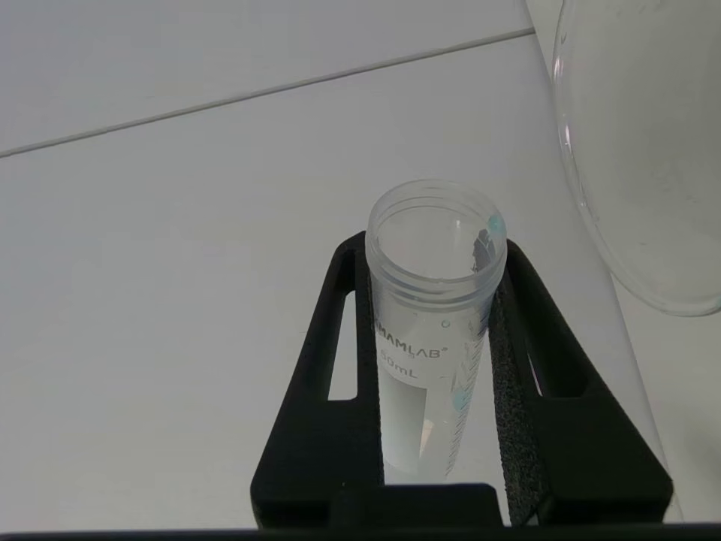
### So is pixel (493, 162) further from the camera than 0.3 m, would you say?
Yes.

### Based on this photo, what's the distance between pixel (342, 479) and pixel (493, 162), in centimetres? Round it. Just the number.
35

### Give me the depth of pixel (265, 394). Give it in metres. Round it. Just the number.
0.37

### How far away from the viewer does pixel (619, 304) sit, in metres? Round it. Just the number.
0.36

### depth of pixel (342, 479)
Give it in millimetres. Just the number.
68

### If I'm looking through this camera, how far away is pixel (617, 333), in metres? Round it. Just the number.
0.36

